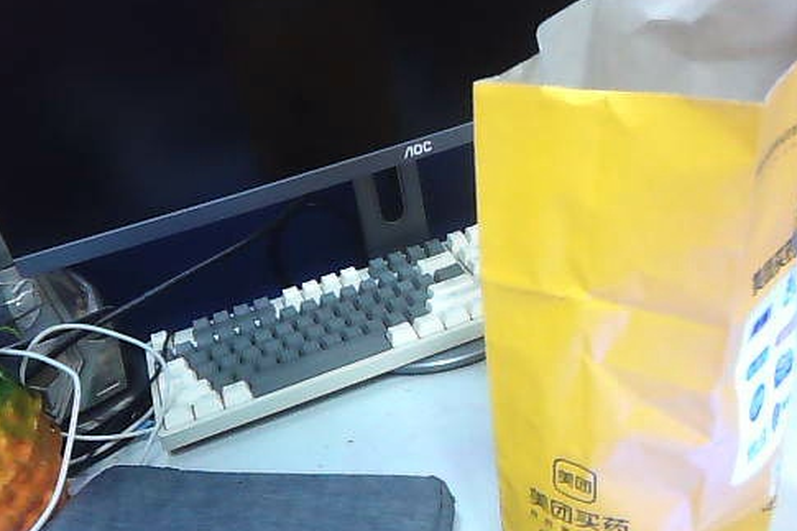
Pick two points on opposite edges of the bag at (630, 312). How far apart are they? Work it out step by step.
Real span ≈ 12.1 cm
Endpoints: (486, 296), (792, 331)
Span in pixels = √((792 − 486)² + (331 − 296)²) = 308 px
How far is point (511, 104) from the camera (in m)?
0.257
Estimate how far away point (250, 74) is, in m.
0.525
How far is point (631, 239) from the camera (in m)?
0.250
